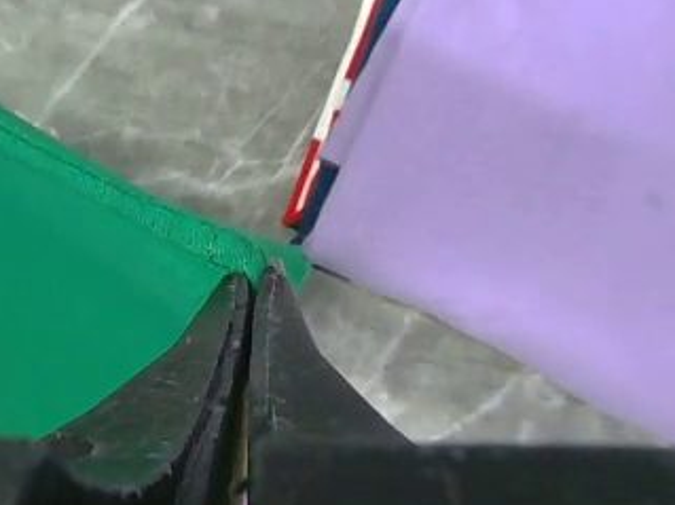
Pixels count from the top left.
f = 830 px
I'm wondering how far pixel (49, 256) is from the spot at (587, 153). In mm, please. Roughly is fine. Number only.
274
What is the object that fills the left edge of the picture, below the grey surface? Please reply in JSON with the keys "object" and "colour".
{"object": "piece of fabric", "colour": "green"}
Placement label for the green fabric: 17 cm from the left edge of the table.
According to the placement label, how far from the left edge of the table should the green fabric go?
The label states that the green fabric should go 17 cm from the left edge of the table.
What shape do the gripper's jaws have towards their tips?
The jaws taper to narrow points at their tips.
Quick check: how far is pixel (34, 39) from pixel (578, 258)? In mm, please. Roughly is fine. Number only.
300
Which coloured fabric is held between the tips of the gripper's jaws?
The green fabric.
